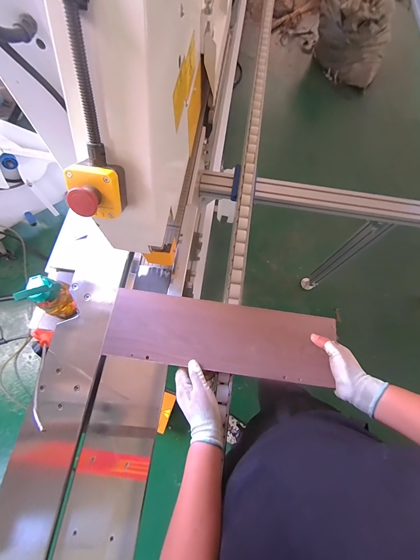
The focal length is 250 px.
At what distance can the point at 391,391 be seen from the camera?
1.438ft

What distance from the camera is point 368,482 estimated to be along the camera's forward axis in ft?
0.848

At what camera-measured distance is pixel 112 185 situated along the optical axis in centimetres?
34.8

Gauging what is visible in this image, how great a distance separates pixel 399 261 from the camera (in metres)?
1.600

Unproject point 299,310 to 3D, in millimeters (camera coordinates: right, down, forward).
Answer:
(595, 200, 1647)

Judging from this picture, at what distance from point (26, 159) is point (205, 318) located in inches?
57.43

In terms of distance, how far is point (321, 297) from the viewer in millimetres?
1570

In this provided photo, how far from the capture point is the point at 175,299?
1.835 ft

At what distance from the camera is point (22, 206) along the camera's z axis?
1.600 m

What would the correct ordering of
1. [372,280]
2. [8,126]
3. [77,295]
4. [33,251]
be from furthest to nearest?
[372,280]
[33,251]
[8,126]
[77,295]

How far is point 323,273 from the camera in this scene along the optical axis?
4.743 feet

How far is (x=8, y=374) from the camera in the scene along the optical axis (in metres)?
1.378

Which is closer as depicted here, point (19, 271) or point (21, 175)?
point (21, 175)

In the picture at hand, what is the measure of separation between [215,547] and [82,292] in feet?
1.670

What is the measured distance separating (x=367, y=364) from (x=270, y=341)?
125.4 cm

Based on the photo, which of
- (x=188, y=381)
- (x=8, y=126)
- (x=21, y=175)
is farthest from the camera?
(x=21, y=175)

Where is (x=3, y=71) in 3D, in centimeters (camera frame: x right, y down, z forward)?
(-49.3, -49.7, 59.3)

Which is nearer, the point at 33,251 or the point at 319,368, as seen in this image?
the point at 319,368

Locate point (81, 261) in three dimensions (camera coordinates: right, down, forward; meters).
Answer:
(-0.515, -0.076, 0.996)

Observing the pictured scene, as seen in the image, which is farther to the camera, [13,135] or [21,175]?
[21,175]

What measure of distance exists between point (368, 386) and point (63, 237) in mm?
1060

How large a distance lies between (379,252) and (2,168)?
2.299 metres

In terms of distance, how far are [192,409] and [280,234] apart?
139.1 cm
